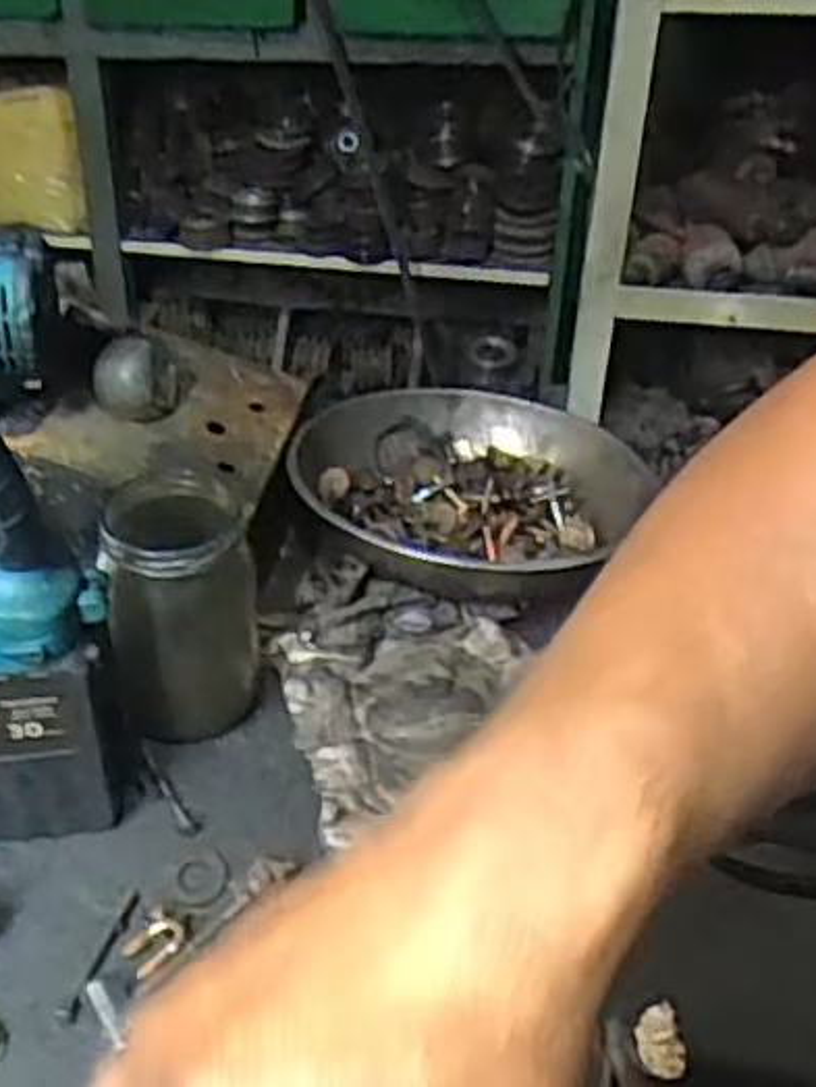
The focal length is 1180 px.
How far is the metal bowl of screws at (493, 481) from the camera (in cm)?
82.5
